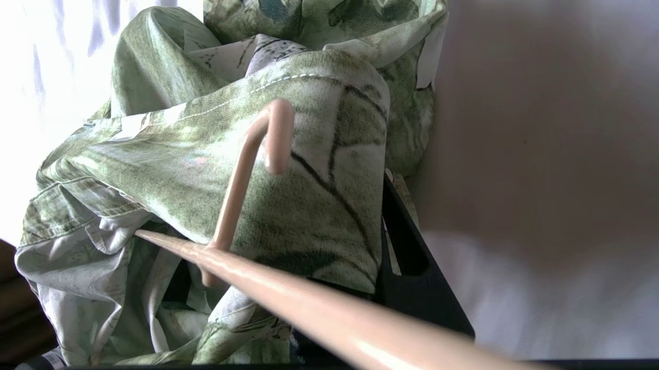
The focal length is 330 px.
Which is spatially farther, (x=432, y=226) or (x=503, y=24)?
(x=432, y=226)

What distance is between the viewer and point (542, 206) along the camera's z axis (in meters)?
0.17

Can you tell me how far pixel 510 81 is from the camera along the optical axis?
0.16m

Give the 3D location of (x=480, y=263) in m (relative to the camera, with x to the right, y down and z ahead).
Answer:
(0.084, 0.044, 0.186)

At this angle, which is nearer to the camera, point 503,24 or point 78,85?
point 503,24

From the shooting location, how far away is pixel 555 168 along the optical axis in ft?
0.52

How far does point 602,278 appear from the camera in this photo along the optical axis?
0.16m

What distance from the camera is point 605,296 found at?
162 mm

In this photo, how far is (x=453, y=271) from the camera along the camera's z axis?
0.637 feet

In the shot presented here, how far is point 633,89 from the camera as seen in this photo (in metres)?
0.14

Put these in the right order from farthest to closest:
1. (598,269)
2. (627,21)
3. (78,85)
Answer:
(78,85), (598,269), (627,21)

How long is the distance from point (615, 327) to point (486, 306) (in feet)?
0.19

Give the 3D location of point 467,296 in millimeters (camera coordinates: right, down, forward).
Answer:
(81, 65, 194)

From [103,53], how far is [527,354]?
0.39 m

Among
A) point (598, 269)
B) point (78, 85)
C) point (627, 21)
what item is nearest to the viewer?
point (627, 21)

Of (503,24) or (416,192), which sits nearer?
(503,24)

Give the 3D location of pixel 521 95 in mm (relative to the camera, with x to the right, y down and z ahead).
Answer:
(91, -43, 156)

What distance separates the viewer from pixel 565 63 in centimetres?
14.6

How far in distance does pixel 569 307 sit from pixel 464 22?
0.15 m

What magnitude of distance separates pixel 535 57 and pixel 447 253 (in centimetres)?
11.0

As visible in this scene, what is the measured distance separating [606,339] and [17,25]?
0.53 meters

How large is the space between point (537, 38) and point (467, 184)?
0.07 metres

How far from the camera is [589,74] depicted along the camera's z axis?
14.3 centimetres
